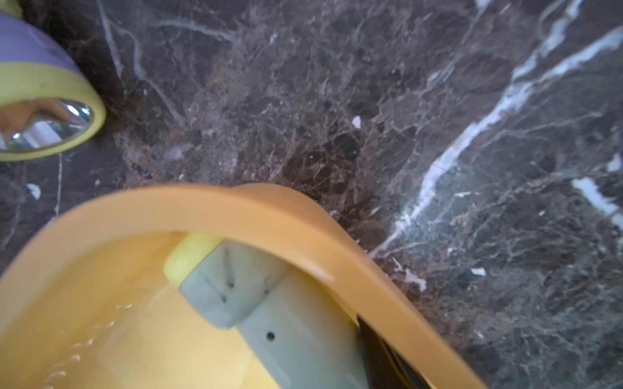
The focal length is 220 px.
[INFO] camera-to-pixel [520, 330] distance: 12.4 centimetres
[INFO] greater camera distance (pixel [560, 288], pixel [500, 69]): pixel [560, 288]
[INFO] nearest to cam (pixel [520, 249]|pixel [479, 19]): pixel [479, 19]
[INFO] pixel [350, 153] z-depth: 10.8 centimetres
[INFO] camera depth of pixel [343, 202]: 11.3 centimetres
